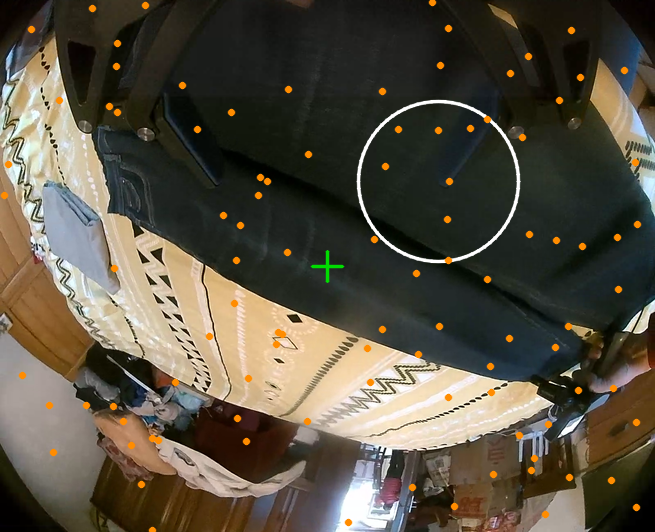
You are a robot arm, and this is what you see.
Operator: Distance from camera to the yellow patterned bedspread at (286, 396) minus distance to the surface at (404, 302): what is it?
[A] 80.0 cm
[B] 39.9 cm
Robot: [B]
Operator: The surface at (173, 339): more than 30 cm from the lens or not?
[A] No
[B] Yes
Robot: [B]
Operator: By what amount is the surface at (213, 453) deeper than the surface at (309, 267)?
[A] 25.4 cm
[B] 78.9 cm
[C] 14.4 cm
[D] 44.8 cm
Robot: [B]
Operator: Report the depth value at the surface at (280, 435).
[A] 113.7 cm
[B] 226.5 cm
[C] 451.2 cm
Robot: [A]
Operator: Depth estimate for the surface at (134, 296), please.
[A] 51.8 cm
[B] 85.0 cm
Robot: [A]
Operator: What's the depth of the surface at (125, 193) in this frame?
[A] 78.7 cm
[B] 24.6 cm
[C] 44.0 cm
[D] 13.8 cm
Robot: [B]
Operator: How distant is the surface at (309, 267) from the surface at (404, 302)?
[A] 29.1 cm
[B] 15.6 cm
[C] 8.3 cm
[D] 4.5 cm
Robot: [C]
